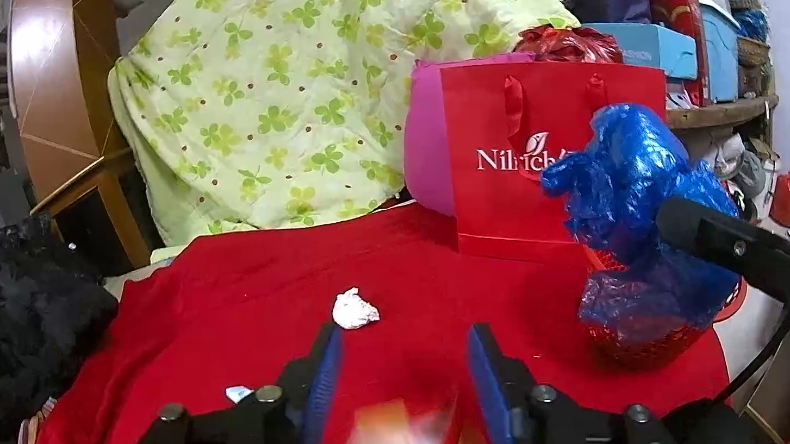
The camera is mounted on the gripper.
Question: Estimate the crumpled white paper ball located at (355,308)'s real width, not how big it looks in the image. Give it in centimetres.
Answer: 6.1 cm

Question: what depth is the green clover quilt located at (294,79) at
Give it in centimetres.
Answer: 97.1 cm

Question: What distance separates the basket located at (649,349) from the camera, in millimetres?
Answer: 284 mm

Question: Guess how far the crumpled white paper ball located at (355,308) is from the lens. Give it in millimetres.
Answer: 493 mm

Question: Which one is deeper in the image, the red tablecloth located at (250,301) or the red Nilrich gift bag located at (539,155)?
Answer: the red tablecloth

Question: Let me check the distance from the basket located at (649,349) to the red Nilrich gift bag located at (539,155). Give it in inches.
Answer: 11.9 in

